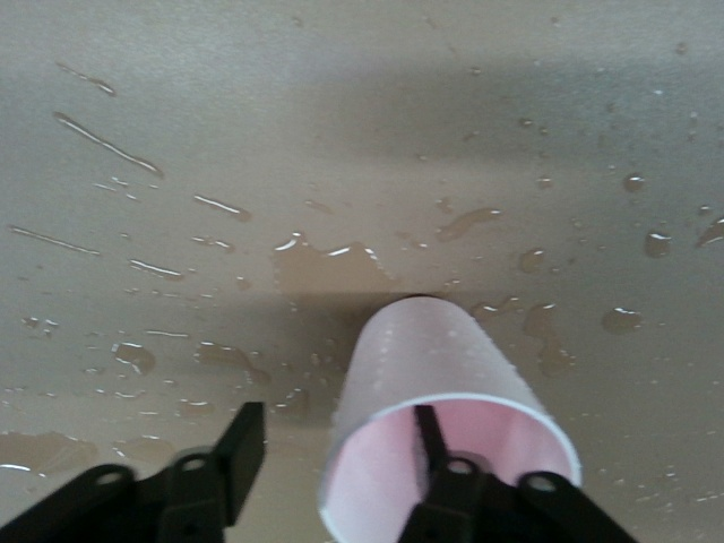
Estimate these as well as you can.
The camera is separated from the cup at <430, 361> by five inches.
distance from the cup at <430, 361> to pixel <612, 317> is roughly five inches
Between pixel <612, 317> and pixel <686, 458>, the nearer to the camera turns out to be pixel <612, 317>.
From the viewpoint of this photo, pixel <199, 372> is nine inches away.
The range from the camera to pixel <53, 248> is eight inches.
